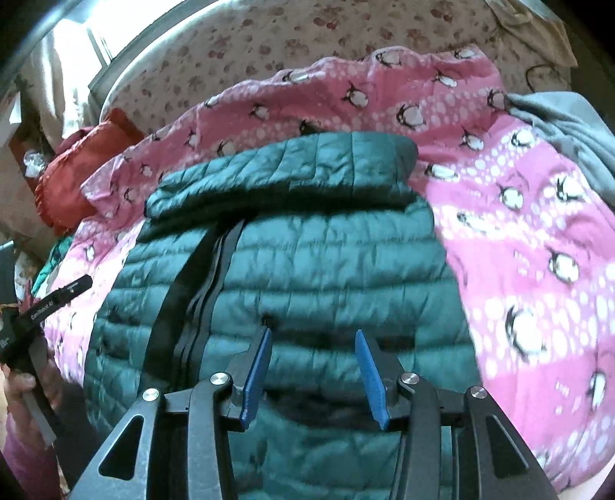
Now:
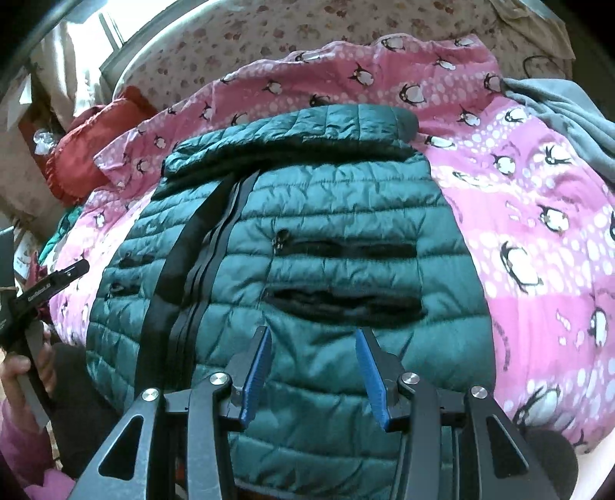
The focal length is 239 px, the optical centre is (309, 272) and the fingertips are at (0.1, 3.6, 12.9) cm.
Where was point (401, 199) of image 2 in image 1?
[400, 273]
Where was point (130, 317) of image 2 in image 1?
[123, 388]
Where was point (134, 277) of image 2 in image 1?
[123, 339]
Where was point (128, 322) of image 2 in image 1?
[121, 392]
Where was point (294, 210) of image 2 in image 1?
[280, 284]
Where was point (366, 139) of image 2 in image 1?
[361, 185]
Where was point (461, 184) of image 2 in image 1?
[465, 232]
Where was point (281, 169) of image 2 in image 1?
[267, 221]
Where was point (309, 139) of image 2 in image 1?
[297, 186]
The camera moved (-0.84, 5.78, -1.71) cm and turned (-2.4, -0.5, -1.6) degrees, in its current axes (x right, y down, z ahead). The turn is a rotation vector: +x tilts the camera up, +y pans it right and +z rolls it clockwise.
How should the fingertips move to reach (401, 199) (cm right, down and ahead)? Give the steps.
Same point in image 1: (400, 273)
Lens distortion: too large to triangulate
Estimated depth ~ 18.7 cm
Right of the camera ~ 7.8 cm
Down from the camera ~ -6.3 cm
From the fingertips = (right, down, depth) - fingertips = (7.8, -6.3, 18.7) - (0.1, 3.6, 12.9) = (7.7, -9.9, 5.8) cm
Would closing now pinch that exact spot? no
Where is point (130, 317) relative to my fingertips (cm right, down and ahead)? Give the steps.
Same point in image 1: (123, 388)
Lens distortion: too large to triangulate
Estimated depth ~ 18.3 cm
Right of the camera ~ -17.6 cm
Down from the camera ~ 4.3 cm
From the fingertips = (right, down, depth) - fingertips = (-17.6, 4.3, 18.3) - (0.1, 3.6, 12.9) = (-17.7, 0.7, 5.4) cm
Would closing now pinch that exact spot? no
